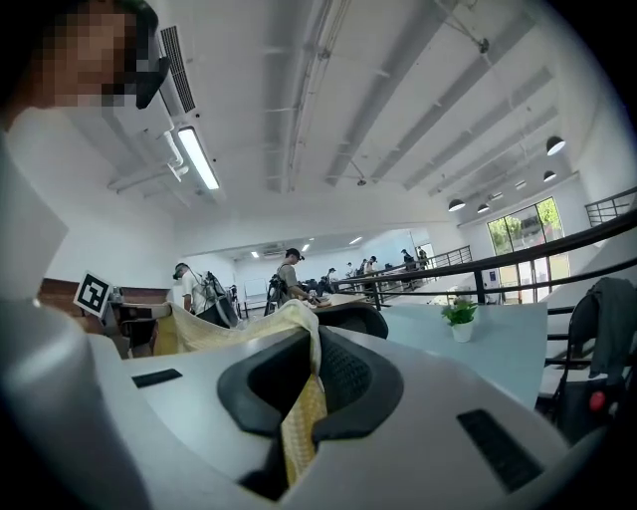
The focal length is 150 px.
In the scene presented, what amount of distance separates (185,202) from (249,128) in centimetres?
223.0

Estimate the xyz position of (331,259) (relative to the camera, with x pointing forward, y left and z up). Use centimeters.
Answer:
(602.3, -60.8, -30.7)

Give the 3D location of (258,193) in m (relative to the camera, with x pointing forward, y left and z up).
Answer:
(3.518, 1.477, 1.468)

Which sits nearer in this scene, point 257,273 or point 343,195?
point 343,195

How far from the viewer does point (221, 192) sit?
2804mm

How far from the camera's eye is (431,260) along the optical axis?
4.725 meters

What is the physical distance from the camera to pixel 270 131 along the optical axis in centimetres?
203.2

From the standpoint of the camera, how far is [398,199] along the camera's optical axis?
4.681 meters

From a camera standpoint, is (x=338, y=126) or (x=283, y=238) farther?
(x=283, y=238)

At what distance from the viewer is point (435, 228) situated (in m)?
4.927

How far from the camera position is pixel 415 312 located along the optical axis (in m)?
1.029

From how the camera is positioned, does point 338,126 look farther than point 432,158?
No

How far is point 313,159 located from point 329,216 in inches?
57.83

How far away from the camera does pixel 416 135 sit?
8.406 ft

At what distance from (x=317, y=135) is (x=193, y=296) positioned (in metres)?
3.329

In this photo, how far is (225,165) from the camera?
2.373 m

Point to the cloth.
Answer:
(298, 422)

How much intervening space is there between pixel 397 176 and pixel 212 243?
570.6cm
